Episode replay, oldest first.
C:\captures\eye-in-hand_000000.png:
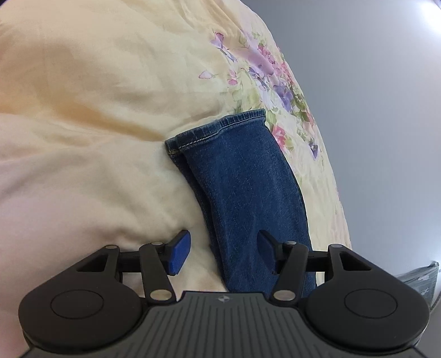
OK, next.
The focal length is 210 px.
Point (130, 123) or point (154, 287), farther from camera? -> My answer is point (130, 123).
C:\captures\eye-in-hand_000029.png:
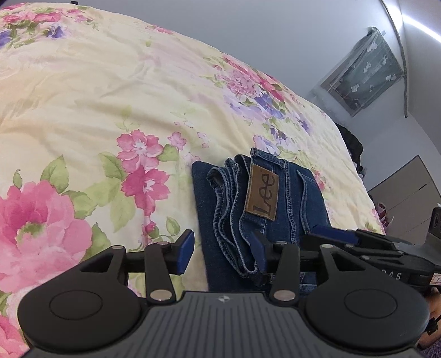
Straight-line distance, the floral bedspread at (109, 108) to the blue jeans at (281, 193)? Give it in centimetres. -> Around 29.5 centimetres.
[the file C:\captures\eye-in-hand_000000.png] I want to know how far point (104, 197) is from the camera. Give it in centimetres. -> 9.8 centimetres from the camera.
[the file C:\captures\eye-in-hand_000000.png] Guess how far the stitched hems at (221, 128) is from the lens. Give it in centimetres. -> Somewhere near 18.7 centimetres.
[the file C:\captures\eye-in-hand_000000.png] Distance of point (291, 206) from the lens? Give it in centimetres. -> Roughly 26.9 centimetres.
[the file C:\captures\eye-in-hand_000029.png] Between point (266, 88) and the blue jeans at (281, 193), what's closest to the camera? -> The blue jeans at (281, 193) is in front.
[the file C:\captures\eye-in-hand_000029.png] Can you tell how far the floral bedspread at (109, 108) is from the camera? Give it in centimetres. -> I'd say 27.3 centimetres.
